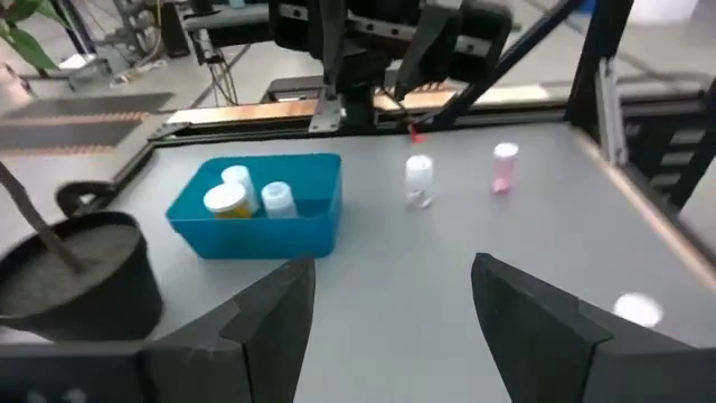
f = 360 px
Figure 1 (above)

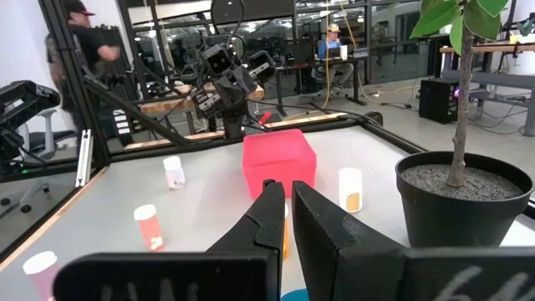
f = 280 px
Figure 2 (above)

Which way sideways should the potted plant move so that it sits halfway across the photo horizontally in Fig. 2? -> Left
